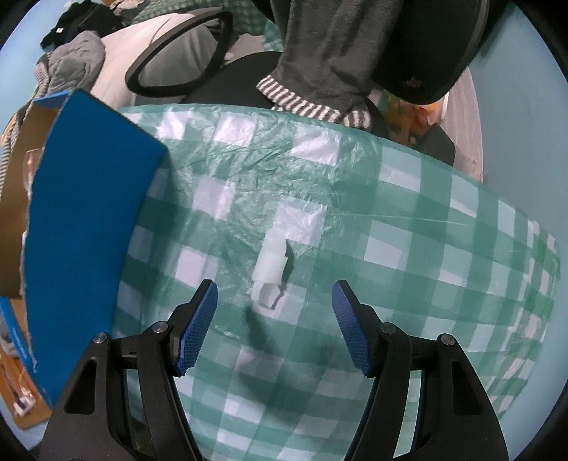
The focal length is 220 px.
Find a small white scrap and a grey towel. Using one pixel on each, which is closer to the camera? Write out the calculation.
Small white scrap: pixel (271, 263), depth ≈ 14.1 cm
Grey towel: pixel (320, 55), depth ≈ 32.0 cm
Comparison: 14.1 < 32.0
Closer to the camera: small white scrap
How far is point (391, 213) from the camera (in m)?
0.145
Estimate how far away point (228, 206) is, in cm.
16.3
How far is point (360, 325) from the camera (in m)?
0.078
